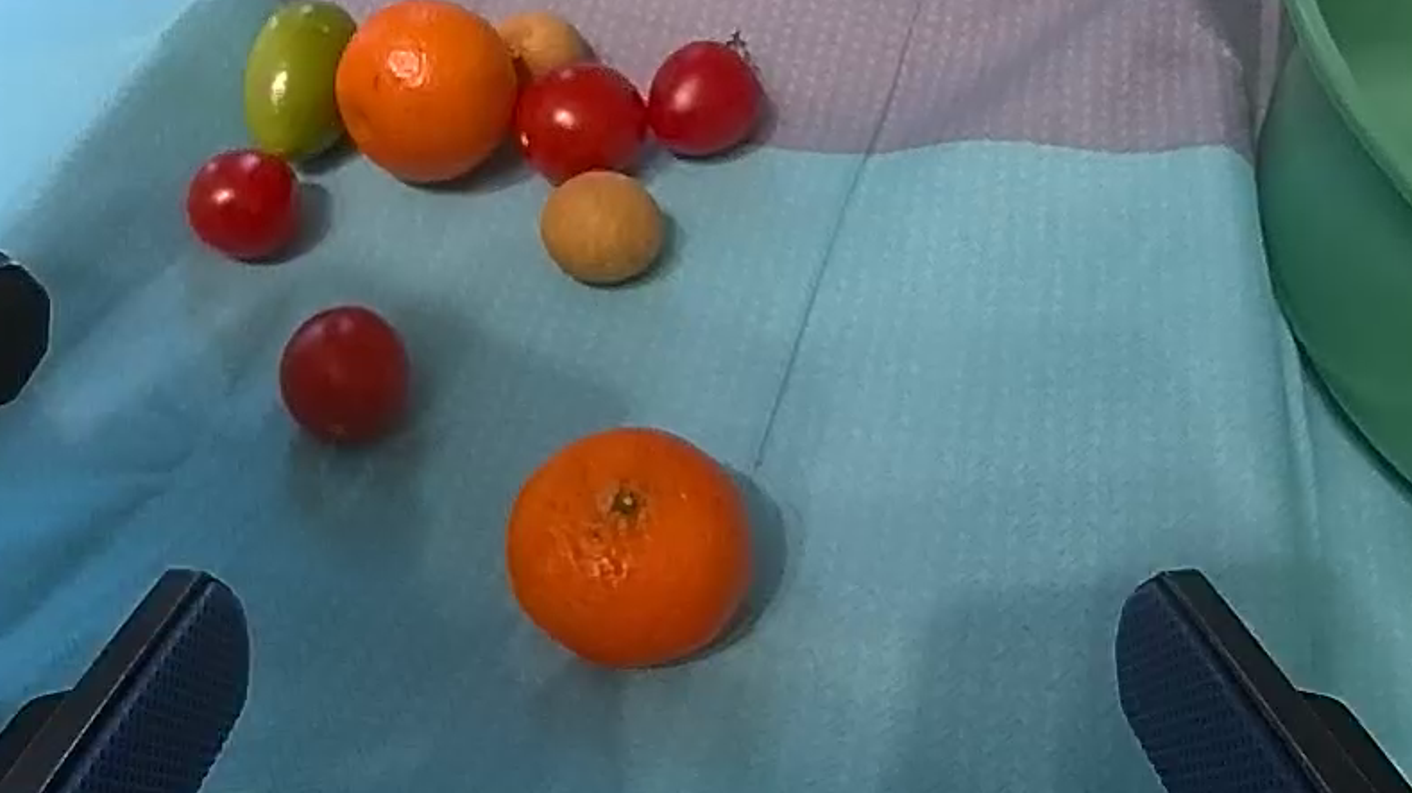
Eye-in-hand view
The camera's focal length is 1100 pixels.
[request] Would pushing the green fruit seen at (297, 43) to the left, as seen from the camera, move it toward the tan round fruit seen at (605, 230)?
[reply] No
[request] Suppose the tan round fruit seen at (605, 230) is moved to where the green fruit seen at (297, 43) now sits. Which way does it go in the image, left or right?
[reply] Left
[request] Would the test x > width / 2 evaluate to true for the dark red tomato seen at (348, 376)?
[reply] No
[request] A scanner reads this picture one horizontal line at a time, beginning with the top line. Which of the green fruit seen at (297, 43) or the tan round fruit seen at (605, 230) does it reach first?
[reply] The green fruit
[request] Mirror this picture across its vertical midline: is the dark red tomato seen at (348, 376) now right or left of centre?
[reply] Right
